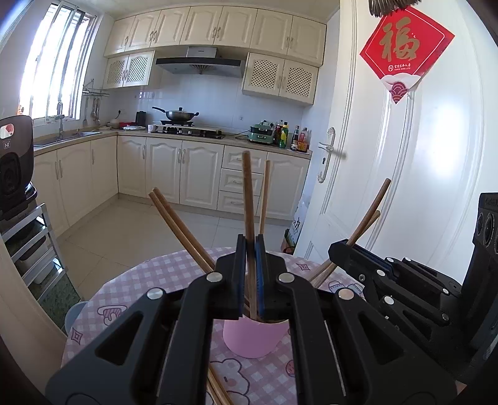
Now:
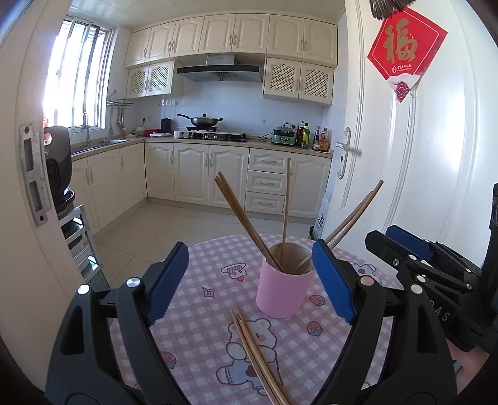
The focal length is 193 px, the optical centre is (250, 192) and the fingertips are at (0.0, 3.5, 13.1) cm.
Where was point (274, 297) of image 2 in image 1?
[244, 338]
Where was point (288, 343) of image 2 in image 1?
[263, 388]
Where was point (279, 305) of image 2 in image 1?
[250, 348]
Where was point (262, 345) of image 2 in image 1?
[232, 391]
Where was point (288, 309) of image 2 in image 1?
[262, 350]
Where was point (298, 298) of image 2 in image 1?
[273, 339]
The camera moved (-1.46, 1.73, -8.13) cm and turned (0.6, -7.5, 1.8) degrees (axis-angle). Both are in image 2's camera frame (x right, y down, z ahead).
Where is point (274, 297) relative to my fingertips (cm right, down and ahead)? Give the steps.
In image 1: (244, 338)
Lens distortion: too large to triangulate
Depth by eye ≈ 24.8 cm
Right of the camera ≈ 3.4 cm
Down from the camera ≈ 15.3 cm
From the fingertips = (right, down, depth) - fingertips = (3.4, 15.3, 24.8) - (0.0, 3.5, 13.1) = (3.4, 11.8, 11.7) cm
Between the fingers? no
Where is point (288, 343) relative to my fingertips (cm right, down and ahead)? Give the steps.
In image 1: (263, 388)
Lens distortion: too large to triangulate
Depth by eye ≈ 21.6 cm
Right of the camera ≈ 5.6 cm
Down from the camera ≈ 22.5 cm
From the fingertips = (right, down, depth) - fingertips = (5.6, 22.5, 21.6) - (0.0, 3.5, 13.1) = (5.6, 19.0, 8.5) cm
Between the fingers? no
